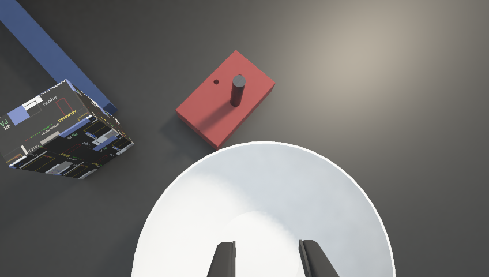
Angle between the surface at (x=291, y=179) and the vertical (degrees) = 50
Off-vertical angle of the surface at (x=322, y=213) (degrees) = 52
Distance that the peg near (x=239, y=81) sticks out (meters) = 0.05
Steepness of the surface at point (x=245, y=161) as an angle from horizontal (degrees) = 52
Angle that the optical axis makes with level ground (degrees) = 76
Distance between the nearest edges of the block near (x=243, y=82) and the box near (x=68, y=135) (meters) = 0.06
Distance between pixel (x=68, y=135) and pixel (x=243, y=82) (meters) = 0.15
